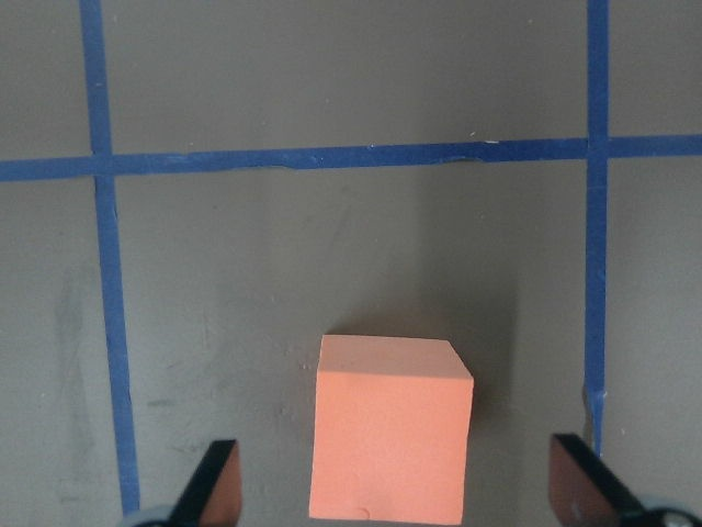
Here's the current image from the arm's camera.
Measured along the approach axis, the fingertips are short of the orange block located at <393, 395> by 32 millimeters.
With respect to the gripper tips, the lateral displacement of the orange block located at <393, 395> is 3 millimeters right.
